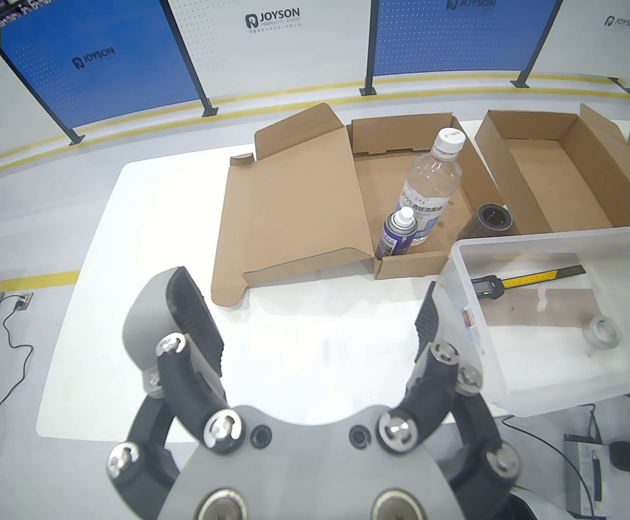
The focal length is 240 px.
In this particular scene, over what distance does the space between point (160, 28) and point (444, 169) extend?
253.1cm

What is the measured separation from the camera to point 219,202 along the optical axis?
49.1 cm

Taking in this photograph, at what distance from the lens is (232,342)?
358mm

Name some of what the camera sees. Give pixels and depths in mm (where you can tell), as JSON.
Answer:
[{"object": "small spray can", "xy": [398, 232], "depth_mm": 309}, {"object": "black cylinder", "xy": [492, 219], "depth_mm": 347}, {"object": "clear bottle", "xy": [434, 186]}]

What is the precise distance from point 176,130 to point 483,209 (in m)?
2.61

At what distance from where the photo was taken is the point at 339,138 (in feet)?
1.50

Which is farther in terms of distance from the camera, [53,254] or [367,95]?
[367,95]

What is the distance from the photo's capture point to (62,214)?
172.7cm

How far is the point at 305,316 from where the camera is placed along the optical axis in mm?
366

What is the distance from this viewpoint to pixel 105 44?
163.8cm

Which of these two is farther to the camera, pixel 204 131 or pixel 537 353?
pixel 204 131

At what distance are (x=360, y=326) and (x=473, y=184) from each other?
33.6 centimetres

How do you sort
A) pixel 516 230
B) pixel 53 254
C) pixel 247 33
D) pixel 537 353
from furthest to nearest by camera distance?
pixel 247 33 > pixel 53 254 > pixel 516 230 > pixel 537 353

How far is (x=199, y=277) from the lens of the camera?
413 millimetres

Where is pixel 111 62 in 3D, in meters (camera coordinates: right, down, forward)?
(-1.653, -1.729, 1.768)

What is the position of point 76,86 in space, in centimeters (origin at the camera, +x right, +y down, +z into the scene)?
(-209.5, -164.4, 188.0)

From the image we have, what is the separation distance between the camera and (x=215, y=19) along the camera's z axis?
1.62 meters

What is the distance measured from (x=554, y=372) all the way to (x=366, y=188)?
41.6cm
